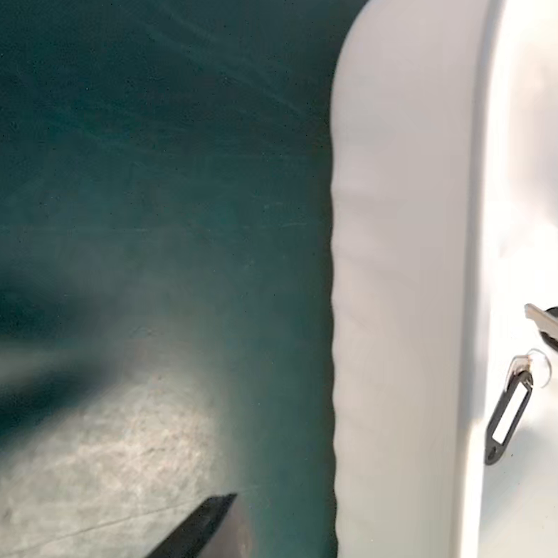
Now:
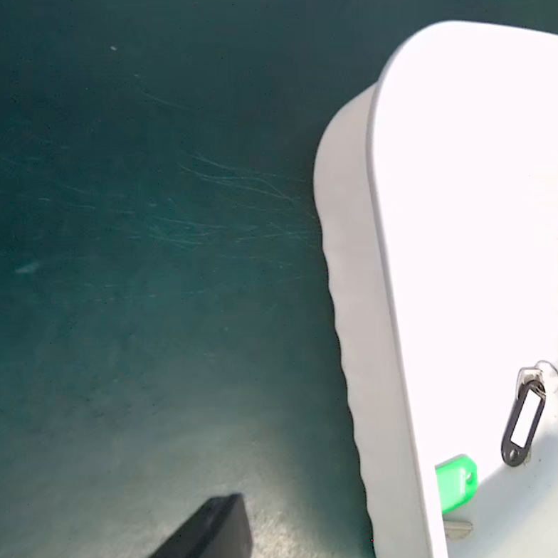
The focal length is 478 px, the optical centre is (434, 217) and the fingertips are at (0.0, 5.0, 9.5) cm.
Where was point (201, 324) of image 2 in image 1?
[137, 280]
